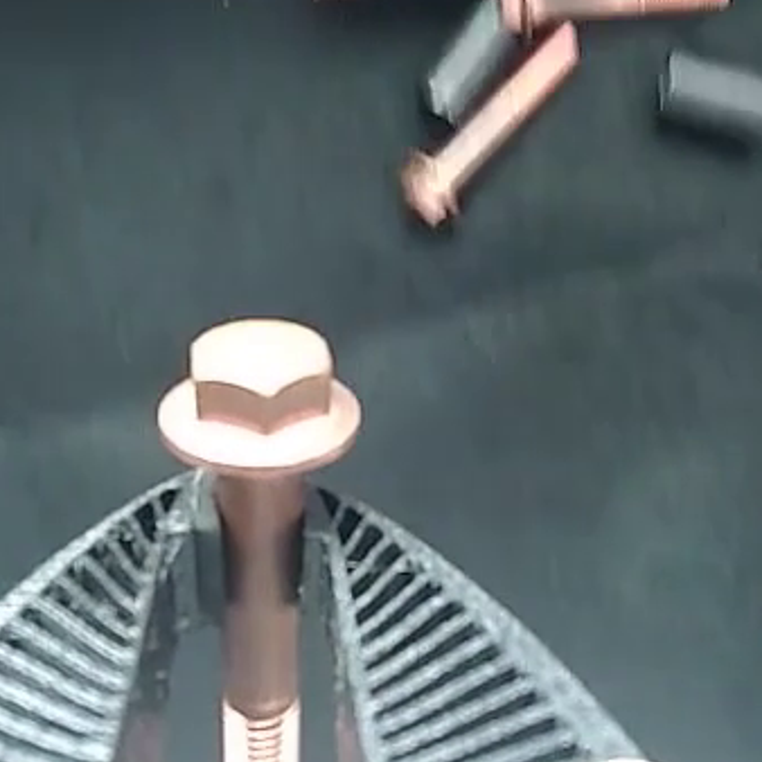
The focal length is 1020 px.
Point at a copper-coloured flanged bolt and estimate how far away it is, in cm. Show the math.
Location: (433, 181)
Endpoints: (411, 206), (575, 42)
Span in the image = √((575 - 411)² + (206 - 42)²) = 232 px
Real span ≈ 7.8 cm
Distance = focal length × real span / span in the image = 1020 × 7.8 / 232 = 34.3 cm
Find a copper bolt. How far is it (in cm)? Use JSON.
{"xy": [539, 1], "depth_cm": 33.8}
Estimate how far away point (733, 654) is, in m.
0.31
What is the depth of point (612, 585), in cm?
31.1
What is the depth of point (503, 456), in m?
0.32
